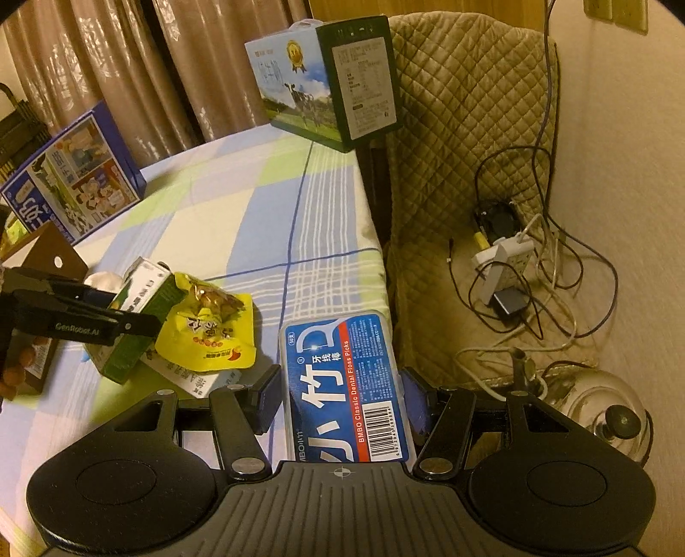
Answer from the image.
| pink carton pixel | Pink carton not found. |
